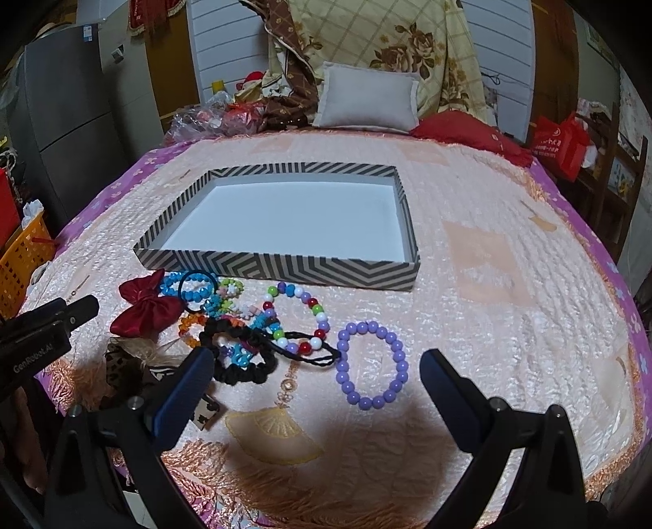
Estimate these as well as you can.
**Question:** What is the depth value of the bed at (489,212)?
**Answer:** 327 mm

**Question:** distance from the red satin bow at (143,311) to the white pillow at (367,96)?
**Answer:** 1015 mm

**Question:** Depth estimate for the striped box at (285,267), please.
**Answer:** 228 mm

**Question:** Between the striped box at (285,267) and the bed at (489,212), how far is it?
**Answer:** 344 mm

